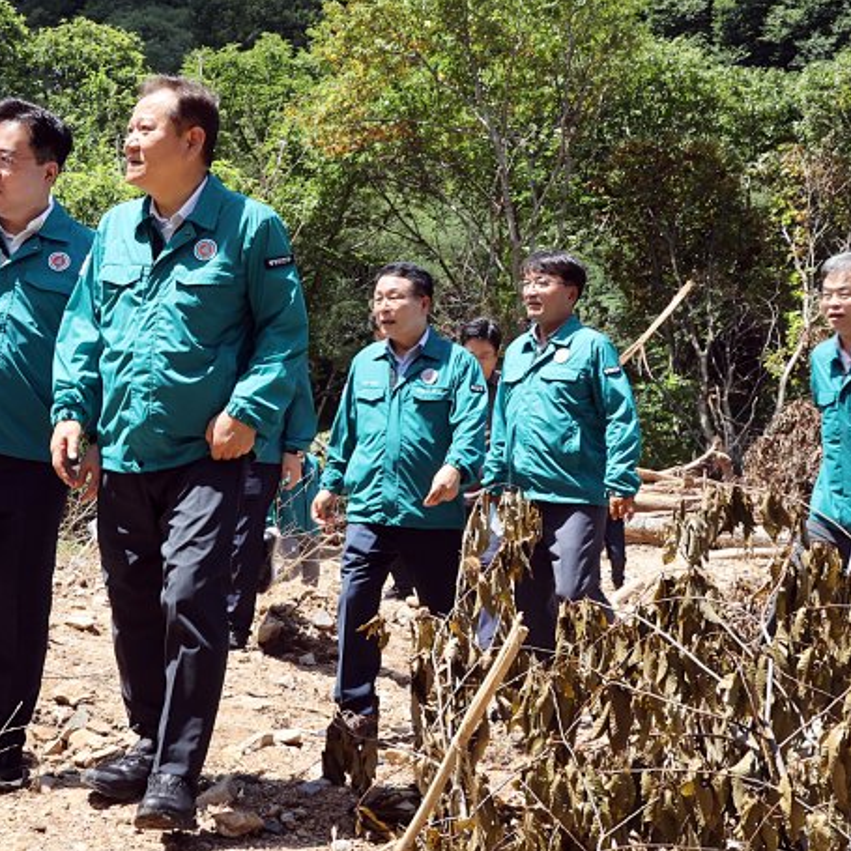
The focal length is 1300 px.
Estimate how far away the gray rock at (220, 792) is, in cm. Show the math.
Endpoints: (200, 808), (240, 780)
True size ≈ 13.6 cm
Size in pixels = √((240 - 200)² + (808 - 780)²) = 49 px
Distance from the camera = focal length · true size / size in pixels = 1300 · 13.6 / 49 = 360.8 cm
